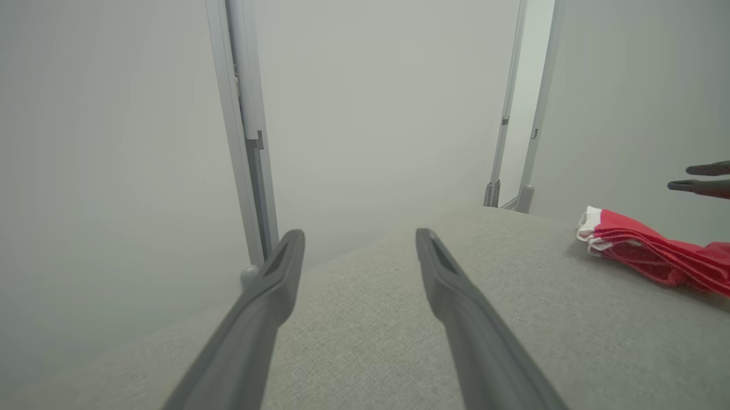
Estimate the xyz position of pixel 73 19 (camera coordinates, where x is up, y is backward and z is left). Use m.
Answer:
(0.248, -0.319, 0.362)

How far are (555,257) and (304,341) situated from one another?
1.037 feet

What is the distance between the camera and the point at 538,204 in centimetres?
107.9

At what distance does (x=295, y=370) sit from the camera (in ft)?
0.653

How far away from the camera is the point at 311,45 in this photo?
53.5 cm

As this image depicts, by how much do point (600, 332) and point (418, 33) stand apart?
74.4cm

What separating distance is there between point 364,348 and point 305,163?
46.4 centimetres

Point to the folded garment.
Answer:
(655, 253)

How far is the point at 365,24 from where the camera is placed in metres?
0.599

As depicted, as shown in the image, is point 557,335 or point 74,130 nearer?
point 557,335

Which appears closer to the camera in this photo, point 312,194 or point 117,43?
point 117,43

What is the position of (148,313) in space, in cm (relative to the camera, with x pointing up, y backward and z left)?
(-16.5, -47.0, 37.3)

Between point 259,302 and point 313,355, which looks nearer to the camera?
point 259,302

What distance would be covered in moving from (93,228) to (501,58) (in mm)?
1218

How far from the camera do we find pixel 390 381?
0.188 meters

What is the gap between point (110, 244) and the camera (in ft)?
1.341

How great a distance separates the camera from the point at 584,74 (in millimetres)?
862

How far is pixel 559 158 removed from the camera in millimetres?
982
